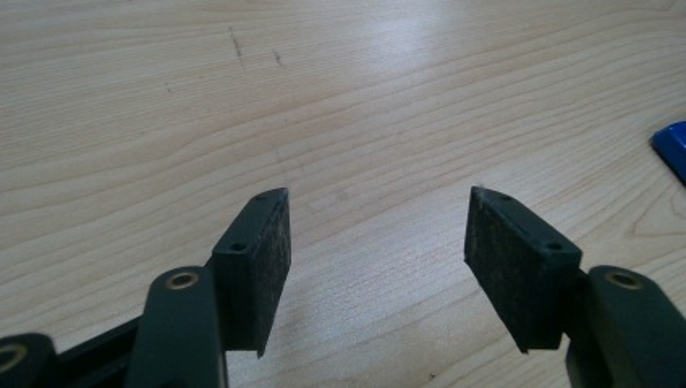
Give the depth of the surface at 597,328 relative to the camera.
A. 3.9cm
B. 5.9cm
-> B.
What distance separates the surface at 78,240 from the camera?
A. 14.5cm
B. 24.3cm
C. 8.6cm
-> A.
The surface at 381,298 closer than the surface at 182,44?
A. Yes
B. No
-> A.
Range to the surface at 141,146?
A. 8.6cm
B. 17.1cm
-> B.
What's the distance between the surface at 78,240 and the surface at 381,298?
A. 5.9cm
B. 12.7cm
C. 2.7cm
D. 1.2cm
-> B.
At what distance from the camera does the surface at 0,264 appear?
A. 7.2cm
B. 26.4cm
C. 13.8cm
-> C.
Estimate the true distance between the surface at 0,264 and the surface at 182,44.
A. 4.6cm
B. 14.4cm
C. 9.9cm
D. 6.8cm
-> B.
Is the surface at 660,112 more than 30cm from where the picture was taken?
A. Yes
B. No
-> B.
